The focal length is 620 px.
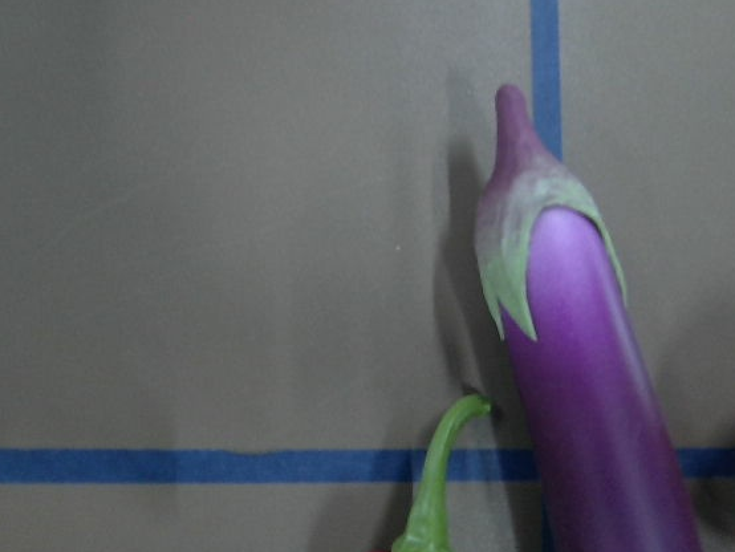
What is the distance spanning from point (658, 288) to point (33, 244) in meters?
0.198

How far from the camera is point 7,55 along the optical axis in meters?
0.186

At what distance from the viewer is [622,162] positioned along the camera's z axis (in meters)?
0.206

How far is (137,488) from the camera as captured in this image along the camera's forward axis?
18.4 cm

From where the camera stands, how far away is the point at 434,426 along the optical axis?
0.194 meters

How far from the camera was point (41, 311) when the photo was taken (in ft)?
0.601

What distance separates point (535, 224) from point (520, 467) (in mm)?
79

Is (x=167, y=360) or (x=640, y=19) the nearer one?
(x=167, y=360)

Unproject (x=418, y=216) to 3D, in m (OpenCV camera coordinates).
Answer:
(0.016, -0.019, 0.197)

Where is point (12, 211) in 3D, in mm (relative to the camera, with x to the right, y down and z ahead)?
(-106, -19, 184)

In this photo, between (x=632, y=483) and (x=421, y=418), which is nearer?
(x=632, y=483)

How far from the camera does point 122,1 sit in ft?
0.628

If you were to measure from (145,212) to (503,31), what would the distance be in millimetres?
131

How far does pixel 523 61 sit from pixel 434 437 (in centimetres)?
12.6

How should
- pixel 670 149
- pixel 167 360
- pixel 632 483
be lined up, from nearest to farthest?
pixel 632 483, pixel 167 360, pixel 670 149

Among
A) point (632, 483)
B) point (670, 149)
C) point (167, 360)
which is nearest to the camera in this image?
point (632, 483)

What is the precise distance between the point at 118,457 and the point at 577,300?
140mm

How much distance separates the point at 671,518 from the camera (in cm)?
16.5

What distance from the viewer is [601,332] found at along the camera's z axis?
0.168 meters

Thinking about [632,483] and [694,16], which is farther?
[694,16]

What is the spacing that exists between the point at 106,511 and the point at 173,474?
0.021 meters

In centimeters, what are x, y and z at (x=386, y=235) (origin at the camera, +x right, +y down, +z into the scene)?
(0.6, -1.3, 19.6)

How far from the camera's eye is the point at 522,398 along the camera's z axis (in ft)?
0.590
